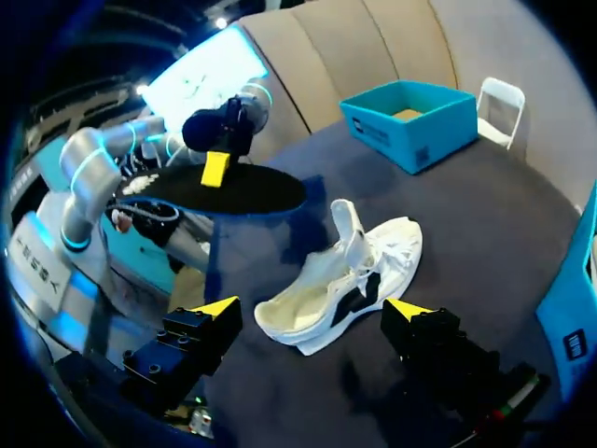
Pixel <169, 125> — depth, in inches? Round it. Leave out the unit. 50
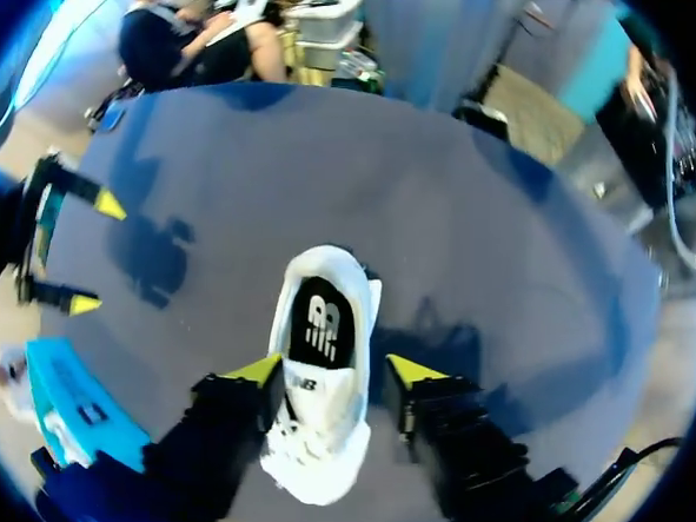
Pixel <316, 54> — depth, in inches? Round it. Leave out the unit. 45
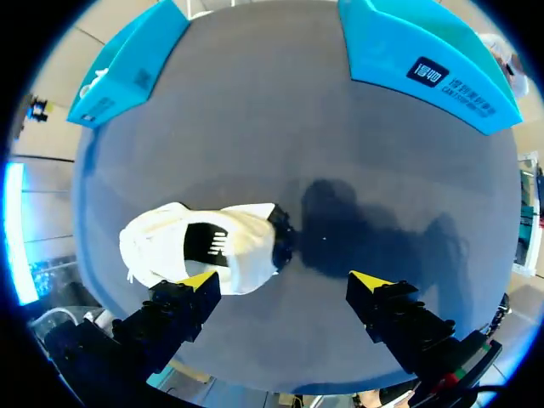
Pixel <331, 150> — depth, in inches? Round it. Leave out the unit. 9
